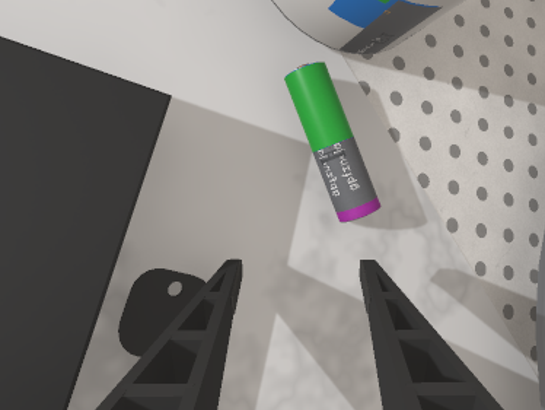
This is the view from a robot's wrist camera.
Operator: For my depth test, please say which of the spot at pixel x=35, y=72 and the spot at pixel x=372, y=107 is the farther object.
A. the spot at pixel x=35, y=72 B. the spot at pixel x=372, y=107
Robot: B
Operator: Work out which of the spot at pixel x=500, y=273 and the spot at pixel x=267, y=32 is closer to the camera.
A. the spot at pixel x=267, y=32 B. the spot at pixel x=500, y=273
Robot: A
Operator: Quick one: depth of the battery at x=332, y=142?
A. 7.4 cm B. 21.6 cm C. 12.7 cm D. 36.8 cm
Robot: C
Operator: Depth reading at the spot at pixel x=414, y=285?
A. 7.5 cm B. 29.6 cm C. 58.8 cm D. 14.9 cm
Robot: D
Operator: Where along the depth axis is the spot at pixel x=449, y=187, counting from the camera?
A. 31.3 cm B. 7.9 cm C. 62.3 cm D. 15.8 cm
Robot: D
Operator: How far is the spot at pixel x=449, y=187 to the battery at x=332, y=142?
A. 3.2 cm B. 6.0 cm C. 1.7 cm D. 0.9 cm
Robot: B
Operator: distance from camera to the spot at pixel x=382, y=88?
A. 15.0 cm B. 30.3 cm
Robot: A
